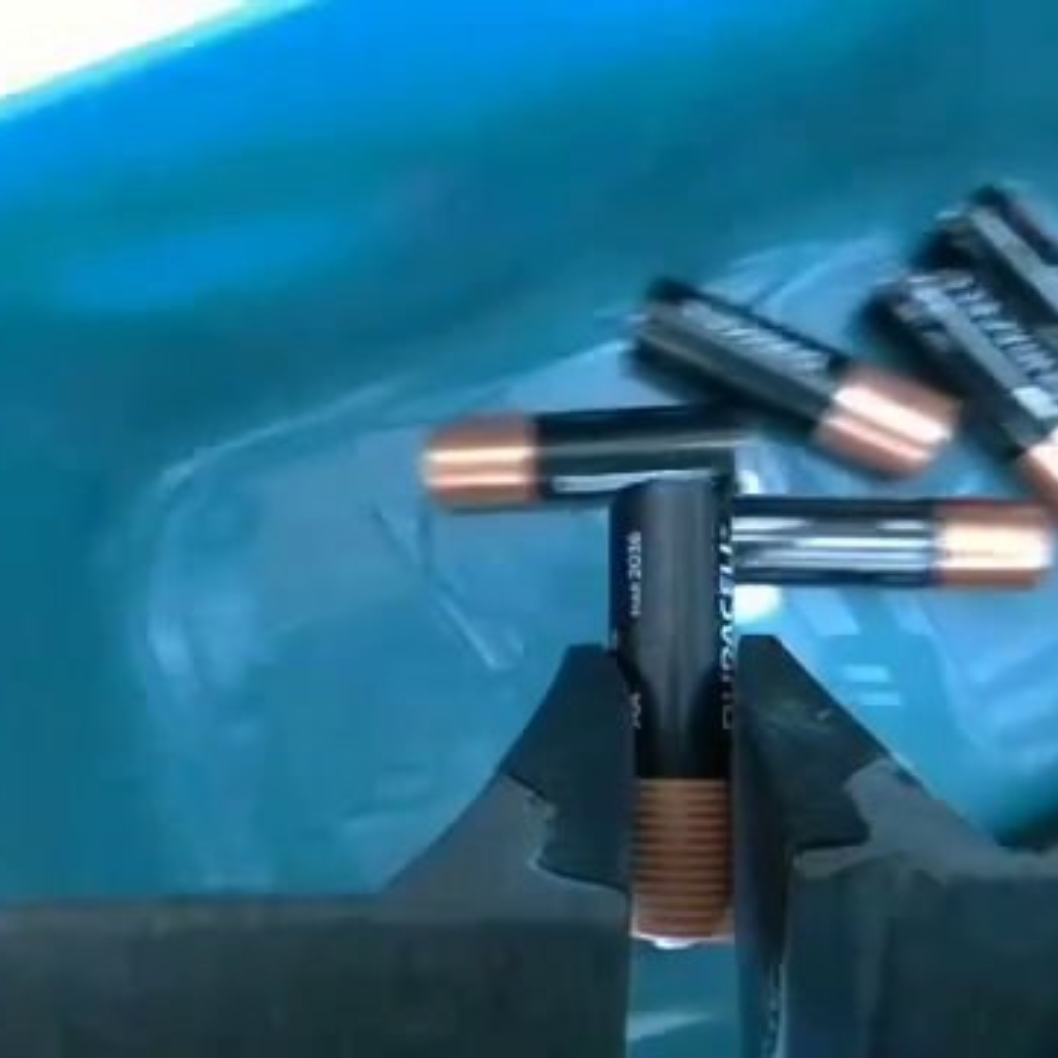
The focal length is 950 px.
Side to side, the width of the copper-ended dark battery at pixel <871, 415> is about 0.5 in.
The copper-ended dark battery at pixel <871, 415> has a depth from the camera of 5.5 in.
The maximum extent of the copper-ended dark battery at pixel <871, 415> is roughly 1.9 in.
